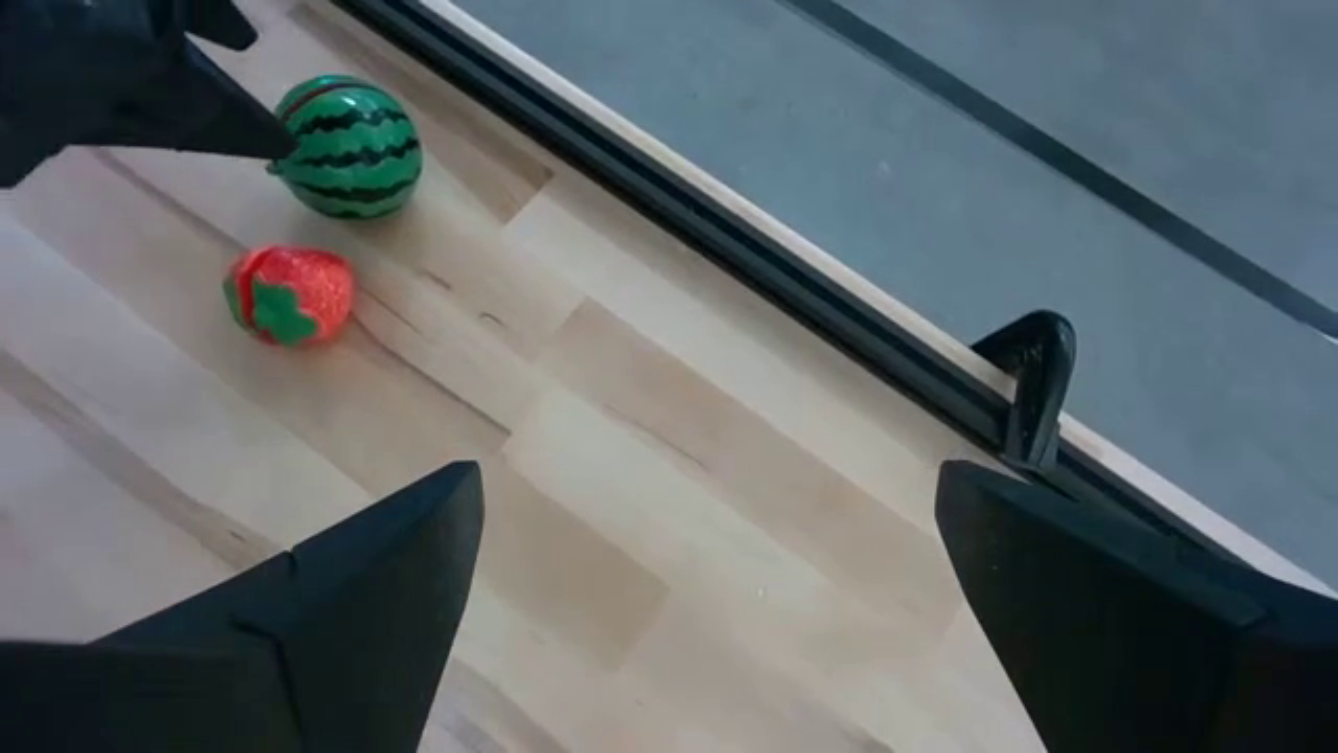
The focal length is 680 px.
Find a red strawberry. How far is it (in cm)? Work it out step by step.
Position in the image: (289, 283)
Endpoints: (283, 343), (292, 247)
Span in pixels = sqrt((292 - 283)^2 + (343 - 247)^2) = 96 px
Actual span ≈ 4.0 cm
Distance = focal length * actual span / span in pixels = 680 * 4.0 / 96 = 28.3 cm
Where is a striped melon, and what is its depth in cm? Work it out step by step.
Position in the image: (350, 170)
Endpoints: (340, 217), (355, 78)
Span in pixels = sqrt((355 - 340)^2 + (217 - 78)^2) = 140 px
Actual span ≈ 6.0 cm
Distance = focal length * actual span / span in pixels = 680 * 6.0 / 140 = 29.1 cm
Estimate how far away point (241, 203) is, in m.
0.326
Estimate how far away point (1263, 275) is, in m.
1.478
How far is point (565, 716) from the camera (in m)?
0.274
